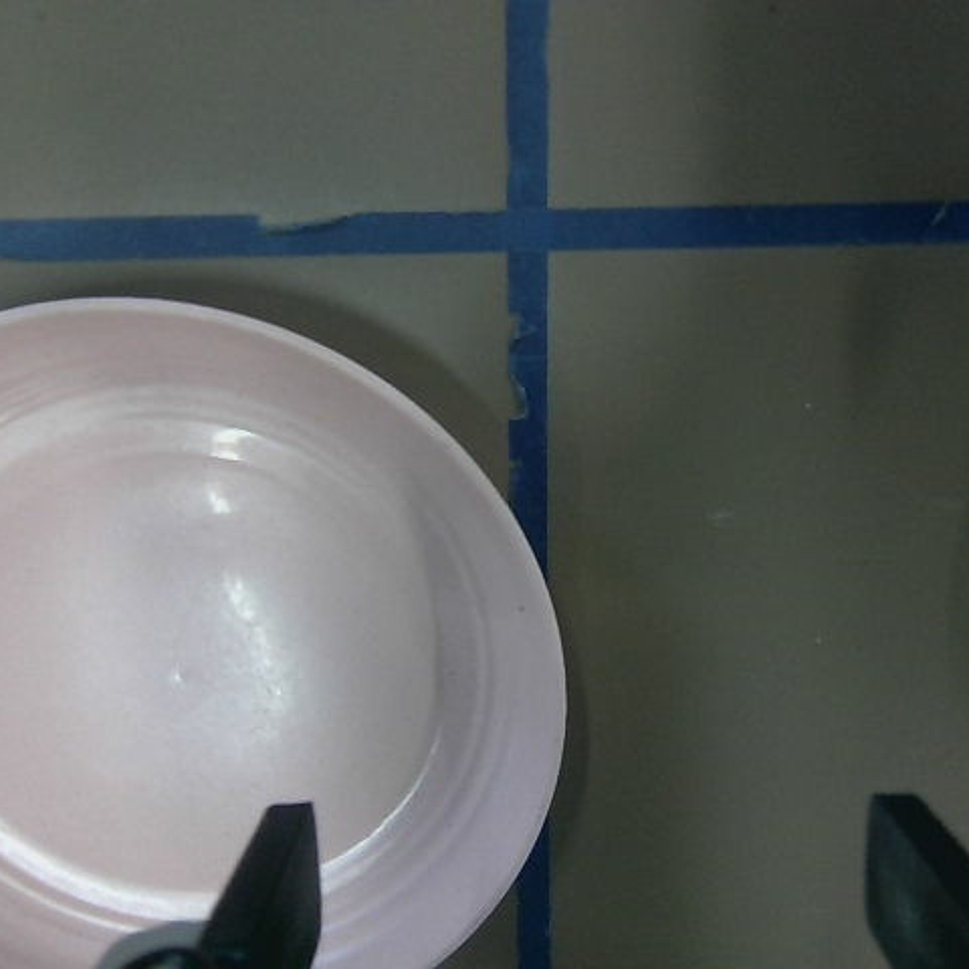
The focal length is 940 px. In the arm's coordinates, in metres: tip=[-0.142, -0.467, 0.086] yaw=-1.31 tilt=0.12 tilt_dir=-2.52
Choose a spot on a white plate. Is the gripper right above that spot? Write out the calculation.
White plate: pixel (192, 580)
Where the gripper would land: (552, 649)
Error right in the picture ≈ -0.093 m
Error up in the picture ≈ 0.017 m
Picture right, in the arm's axes = (cos(yaw), sin(yaw)) = (cos(-1.31), sin(-1.31)) = (0.258, -0.966)
Picture up, in the arm's axes = (-sin(yaw), cos(yaw)) = (0.966, 0.258)
Move = error right × picture right + error up × picture up = -0.093 × (0.258, -0.966) + 0.017 × (0.966, 0.258) = (-0.008, 0.094) m
New position = tip + move = (-0.142, -0.467) + (-0.008, 0.094) = (-0.150, -0.373) m
Length of the move = √((-0.008)² + 0.094²) = 0.094 m
Lined up (within 0.02 m)? 0.094 ≥ 0.02, so no
